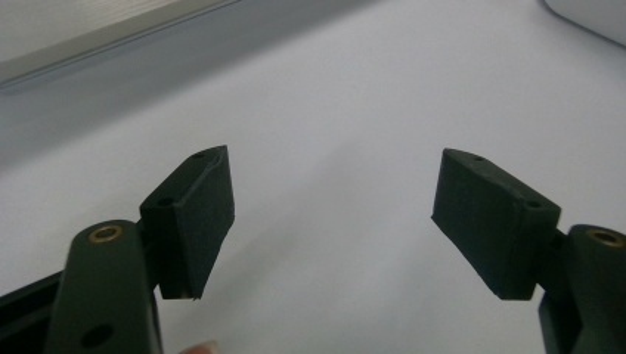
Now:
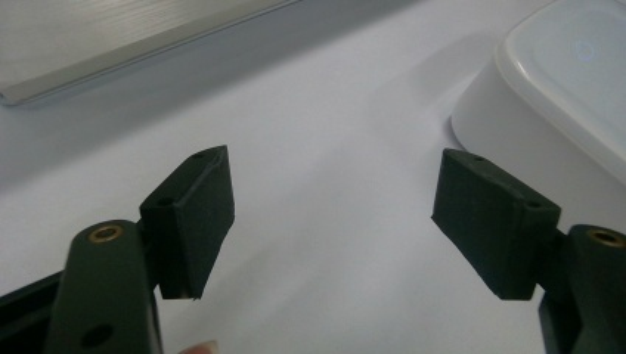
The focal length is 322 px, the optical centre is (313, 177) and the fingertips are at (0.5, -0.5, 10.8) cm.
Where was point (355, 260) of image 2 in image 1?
[357, 257]
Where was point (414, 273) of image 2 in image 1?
[417, 270]
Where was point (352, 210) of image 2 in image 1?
[355, 206]
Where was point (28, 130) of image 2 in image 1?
[7, 115]
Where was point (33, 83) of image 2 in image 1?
[9, 65]
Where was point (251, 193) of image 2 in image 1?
[252, 191]
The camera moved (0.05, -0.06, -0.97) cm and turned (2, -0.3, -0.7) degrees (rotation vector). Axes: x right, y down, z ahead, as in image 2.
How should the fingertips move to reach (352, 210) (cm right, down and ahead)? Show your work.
Same point in image 1: (355, 206)
Lens distortion: small
Corrected for the turn = (355, 206) rotated by (-2, 0.3, 0.7) degrees = (356, 218)
Shift in y = 218 - 210 = 8 px, too small to triangulate
Depth by eye ≈ 17.0 cm
Right of the camera = (x - centre x) · depth / focal length = (352 - 313) · 17.0 / 322 = 2.1 cm
Down from the camera = (y - centre y) · depth / focal length = (210 - 177) · 17.0 / 322 = 1.7 cm
Offset = (right, down, depth) - fingertips = (2.1, 1.7, 17.0) - (0.5, -0.5, 10.8) = (1.6, 2.2, 6.2) cm
Between the fingers? no
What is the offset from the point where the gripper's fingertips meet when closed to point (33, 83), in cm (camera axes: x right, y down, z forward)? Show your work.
Same point in image 1: (9, 65)
Lens distortion: small, but the shift is too small to rely on once the turn is undone
Depth by eye ≈ 16.8 cm
Right of the camera ≈ -14.8 cm
Down from the camera ≈ -5.0 cm
Offset = (right, down, depth) - fingertips = (-14.8, -5.0, 16.8) - (0.5, -0.5, 10.8) = (-15.3, -4.5, 6.0) cm
Between the fingers? no
